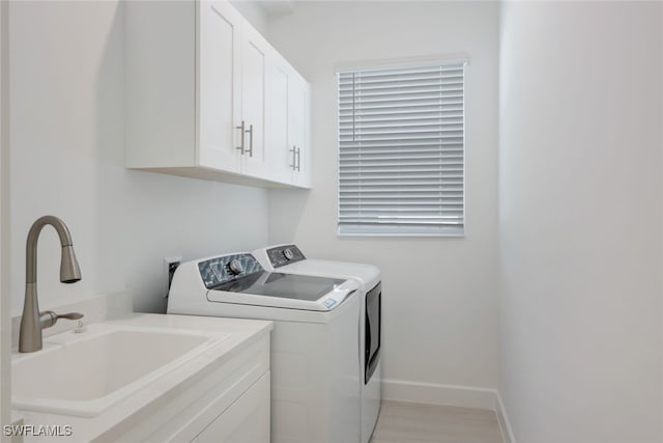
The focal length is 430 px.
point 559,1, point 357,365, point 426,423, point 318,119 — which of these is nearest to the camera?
point 559,1

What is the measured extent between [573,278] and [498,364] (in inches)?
66.8

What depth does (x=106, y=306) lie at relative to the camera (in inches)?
62.4

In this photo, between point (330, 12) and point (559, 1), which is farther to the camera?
point (330, 12)

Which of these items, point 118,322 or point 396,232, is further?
point 396,232

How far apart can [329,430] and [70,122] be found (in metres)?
1.42

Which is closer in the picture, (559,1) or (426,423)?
(559,1)

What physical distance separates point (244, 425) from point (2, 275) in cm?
116

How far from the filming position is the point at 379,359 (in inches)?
103

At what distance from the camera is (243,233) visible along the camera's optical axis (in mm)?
2697

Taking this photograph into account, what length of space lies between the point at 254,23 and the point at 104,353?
2.24 m

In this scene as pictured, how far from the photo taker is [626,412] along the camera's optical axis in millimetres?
853

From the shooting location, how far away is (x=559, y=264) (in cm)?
133

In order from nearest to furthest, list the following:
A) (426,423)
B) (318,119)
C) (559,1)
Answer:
(559,1) < (426,423) < (318,119)

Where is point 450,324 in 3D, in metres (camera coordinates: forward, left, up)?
(2.78, -0.76, -0.66)

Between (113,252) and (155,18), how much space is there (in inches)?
35.8

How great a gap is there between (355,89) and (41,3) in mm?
1939

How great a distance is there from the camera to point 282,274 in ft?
7.17

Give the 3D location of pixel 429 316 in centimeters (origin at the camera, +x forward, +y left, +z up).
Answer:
(281, -64, -62)

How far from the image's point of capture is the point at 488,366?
8.96 ft

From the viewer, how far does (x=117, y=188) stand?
1.66m

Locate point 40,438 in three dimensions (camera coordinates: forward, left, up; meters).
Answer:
(0.76, 0.51, -0.38)

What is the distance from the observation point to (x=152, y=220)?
6.08ft
